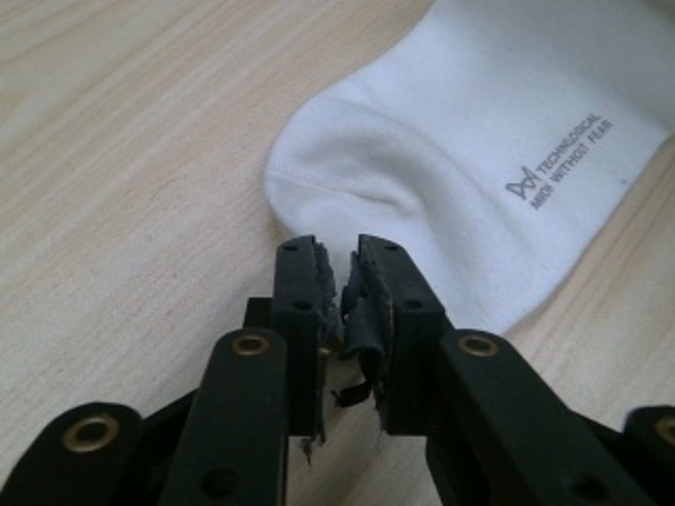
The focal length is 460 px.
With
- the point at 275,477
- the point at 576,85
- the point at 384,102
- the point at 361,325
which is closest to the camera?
the point at 275,477

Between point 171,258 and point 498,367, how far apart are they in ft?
0.28

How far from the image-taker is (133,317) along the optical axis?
109mm

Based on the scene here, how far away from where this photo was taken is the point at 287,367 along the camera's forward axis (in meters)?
0.06

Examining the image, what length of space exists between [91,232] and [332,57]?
0.09 metres

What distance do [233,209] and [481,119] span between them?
0.08 metres

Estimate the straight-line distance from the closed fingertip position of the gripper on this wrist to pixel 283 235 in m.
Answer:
0.02

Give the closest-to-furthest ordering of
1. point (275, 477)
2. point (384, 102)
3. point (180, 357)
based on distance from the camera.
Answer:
point (275, 477)
point (180, 357)
point (384, 102)

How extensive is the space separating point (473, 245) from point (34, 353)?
10.7 centimetres

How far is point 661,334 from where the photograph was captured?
0.394 ft

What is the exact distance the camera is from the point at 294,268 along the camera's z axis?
8.2 centimetres

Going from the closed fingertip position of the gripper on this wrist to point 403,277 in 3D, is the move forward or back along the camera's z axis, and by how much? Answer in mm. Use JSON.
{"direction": "back", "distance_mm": 33}

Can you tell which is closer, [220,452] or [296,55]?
[220,452]

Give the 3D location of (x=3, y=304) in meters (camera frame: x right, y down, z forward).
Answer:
(-0.084, 0.013, 0.107)

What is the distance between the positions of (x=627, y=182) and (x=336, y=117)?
0.285 ft

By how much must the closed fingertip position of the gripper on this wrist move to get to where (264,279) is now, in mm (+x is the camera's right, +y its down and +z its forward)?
(-18, -1, 3)

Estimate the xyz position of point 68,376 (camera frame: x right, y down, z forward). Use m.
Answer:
(-0.063, 0.029, 0.102)

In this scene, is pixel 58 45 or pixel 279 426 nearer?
pixel 279 426

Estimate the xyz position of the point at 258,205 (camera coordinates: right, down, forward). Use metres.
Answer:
(-0.022, -0.013, 0.123)

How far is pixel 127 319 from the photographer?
0.11 metres

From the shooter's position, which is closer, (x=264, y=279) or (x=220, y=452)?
(x=220, y=452)

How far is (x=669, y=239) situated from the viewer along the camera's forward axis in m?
0.13

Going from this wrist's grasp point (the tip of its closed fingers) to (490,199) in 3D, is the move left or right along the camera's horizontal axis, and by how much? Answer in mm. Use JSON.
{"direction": "right", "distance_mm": 37}

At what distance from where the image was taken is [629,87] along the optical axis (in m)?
0.15

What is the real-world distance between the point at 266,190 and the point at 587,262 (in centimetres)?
8.7

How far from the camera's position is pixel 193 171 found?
0.417ft

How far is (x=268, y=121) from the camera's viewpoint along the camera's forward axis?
0.449 feet
